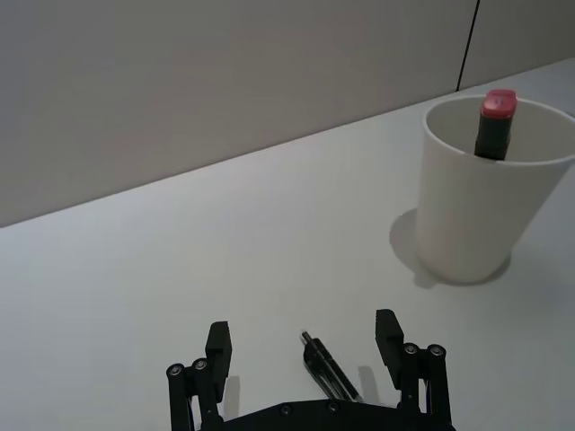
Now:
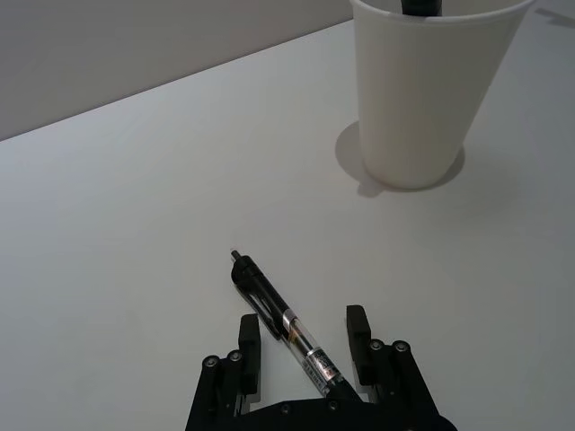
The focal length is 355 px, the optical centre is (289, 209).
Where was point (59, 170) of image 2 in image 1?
[147, 241]
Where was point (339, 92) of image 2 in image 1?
[391, 185]
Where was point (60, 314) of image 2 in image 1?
[148, 378]
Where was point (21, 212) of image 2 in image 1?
[114, 278]
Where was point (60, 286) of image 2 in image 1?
[148, 351]
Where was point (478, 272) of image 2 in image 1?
[531, 371]
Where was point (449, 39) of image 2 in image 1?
[511, 178]
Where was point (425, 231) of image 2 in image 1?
[477, 325]
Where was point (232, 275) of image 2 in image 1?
[304, 355]
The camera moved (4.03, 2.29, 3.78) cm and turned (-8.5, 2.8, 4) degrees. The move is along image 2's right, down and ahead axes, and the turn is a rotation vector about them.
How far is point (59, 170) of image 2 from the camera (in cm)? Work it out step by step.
Match in image 1: (147, 241)
Lens distortion: small
Corrected for the turn = (147, 241) rotated by (8.5, -2.8, -4) degrees = (128, 199)
Disparity in x = 128 - 59 = 69 px
Pixels from centre = 128 - 289 = -161 px
Depth = (focal length * move right - pixels from centre * move ahead) / disparity = (355 * 4.03 - (-161) * 3.78) / 69 = (1430.65 - (-608.58)) / 69 = 2039.23 / 69 = 29.6 cm
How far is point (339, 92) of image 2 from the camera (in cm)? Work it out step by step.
Match in image 1: (391, 185)
Lens distortion: small
Corrected for the turn = (391, 185) rotated by (8.5, -2.8, -4) degrees = (371, 125)
Disparity in y = 125 - 92 = 33 px
Pixels from centre = 125 - 209 = -84 px
Depth = (focal length * move down - pixels from centre * move ahead) / disparity = (355 * 2.29 - (-84) * 3.78) / 33 = (812.95 - (-317.52)) / 33 = 1130.47 / 33 = 34.3 cm
